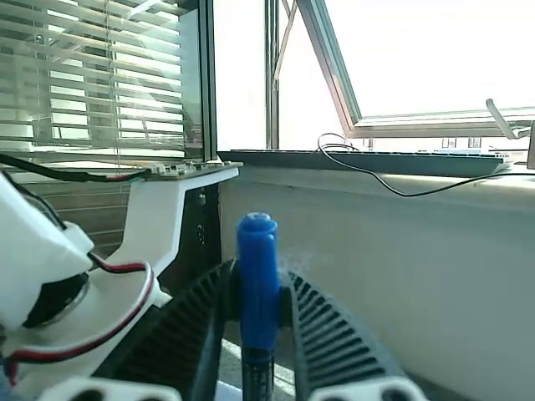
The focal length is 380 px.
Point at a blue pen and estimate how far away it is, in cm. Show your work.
Location: (259, 296)
Endpoints: (241, 307), (277, 306)
Size in pixels = sqrt((277 - 241)**2 + (307 - 306)**2) = 36 px
Actual size ~ 1.2 cm
Distance = focal length * actual size / size in pixels = 380 * 1.2 / 36 = 12.7 cm
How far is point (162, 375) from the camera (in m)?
0.079
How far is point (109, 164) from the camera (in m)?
0.703
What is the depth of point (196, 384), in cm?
7.9
